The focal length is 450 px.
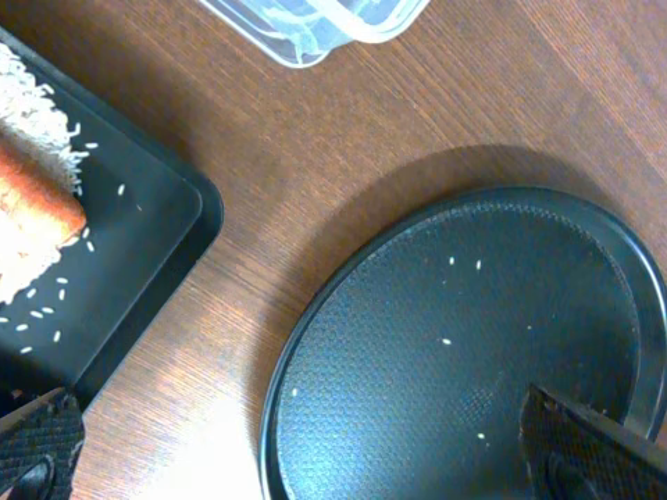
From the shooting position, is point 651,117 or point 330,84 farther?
point 651,117

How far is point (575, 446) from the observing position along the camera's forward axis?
8.0cm

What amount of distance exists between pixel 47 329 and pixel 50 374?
0.030m

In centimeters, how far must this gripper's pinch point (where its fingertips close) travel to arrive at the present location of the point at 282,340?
22.4

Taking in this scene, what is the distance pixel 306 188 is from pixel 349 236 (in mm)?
46

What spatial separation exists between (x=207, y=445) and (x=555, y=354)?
0.289 meters

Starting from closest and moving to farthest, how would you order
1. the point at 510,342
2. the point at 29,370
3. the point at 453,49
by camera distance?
the point at 29,370, the point at 453,49, the point at 510,342

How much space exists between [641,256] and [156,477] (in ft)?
1.323

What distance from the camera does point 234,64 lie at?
0.267 meters

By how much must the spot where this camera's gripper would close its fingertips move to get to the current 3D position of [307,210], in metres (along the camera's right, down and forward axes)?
(-0.010, -0.060, 0.205)

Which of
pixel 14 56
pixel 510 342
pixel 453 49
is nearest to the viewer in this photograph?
pixel 14 56

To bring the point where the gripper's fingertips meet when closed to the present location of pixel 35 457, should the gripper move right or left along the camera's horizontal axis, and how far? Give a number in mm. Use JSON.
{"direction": "left", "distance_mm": 46}

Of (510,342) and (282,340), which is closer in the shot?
(282,340)

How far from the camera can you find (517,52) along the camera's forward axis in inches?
12.75

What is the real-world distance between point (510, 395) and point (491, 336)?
6.0cm

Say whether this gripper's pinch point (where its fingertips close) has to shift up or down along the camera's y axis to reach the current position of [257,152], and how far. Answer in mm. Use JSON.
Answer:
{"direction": "up", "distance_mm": 96}

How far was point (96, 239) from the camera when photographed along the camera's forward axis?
260 mm

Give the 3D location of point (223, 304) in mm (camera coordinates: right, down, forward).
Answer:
(-73, 36, 295)

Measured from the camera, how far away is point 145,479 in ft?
0.999

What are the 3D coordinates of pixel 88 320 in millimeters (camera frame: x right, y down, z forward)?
(-152, 43, 269)

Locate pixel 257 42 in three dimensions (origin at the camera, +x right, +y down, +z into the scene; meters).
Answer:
(-0.045, -0.123, 0.264)

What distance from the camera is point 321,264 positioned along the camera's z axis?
1.021 ft

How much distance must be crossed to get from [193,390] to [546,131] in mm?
317

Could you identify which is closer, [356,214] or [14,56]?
[14,56]

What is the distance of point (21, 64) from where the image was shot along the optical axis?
8.97 inches

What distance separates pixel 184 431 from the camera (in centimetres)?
30.6

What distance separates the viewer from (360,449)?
35.1cm
